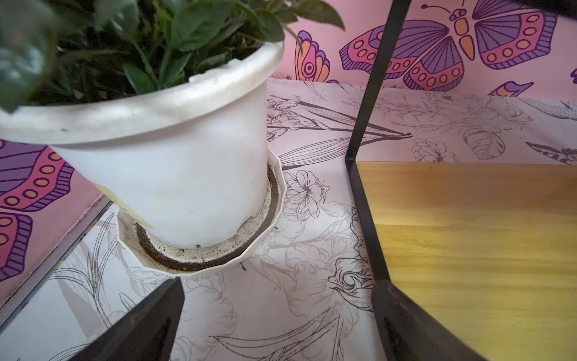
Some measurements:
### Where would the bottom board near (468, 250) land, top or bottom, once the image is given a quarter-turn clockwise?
bottom

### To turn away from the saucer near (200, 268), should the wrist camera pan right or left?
right

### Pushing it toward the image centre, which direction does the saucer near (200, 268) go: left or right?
right

